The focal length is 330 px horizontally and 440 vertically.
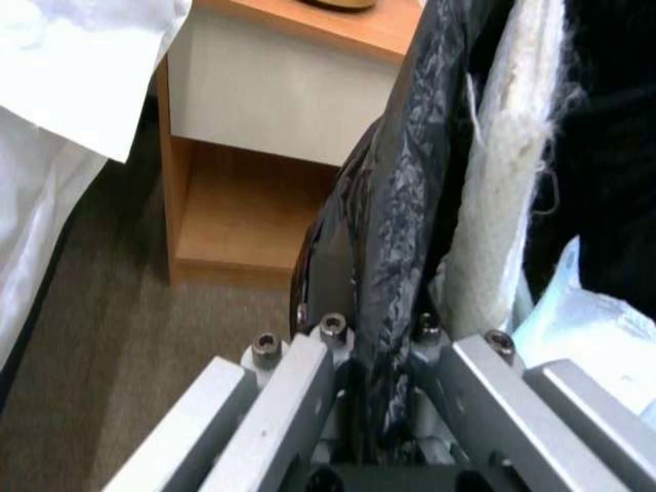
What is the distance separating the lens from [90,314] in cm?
60.0

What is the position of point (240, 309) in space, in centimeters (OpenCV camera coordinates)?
(-18.0, 10.3, 68.9)

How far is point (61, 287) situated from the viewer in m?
0.608

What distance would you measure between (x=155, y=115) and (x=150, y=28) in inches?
28.32

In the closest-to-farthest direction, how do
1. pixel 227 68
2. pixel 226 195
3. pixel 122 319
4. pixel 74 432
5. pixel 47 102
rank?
pixel 47 102
pixel 227 68
pixel 74 432
pixel 122 319
pixel 226 195

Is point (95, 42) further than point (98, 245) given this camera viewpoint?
No

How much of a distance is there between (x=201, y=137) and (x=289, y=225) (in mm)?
295

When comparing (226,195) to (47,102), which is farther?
(226,195)

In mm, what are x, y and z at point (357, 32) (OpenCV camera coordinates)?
(39, -201, 424)

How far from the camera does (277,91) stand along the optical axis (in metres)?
0.450

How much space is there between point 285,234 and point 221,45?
365mm

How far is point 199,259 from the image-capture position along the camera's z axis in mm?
638

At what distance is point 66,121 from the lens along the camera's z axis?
193 mm

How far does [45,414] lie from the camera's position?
0.509 metres

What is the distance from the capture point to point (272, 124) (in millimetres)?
478

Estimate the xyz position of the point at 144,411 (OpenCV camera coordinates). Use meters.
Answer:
(-0.305, 0.211, 0.551)

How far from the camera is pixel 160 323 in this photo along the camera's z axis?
0.629m

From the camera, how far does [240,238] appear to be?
691 millimetres

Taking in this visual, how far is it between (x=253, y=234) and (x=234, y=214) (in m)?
0.056

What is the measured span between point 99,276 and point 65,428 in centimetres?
21.5

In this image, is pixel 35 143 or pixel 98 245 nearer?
pixel 35 143

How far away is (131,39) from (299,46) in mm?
235

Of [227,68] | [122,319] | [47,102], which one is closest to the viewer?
[47,102]
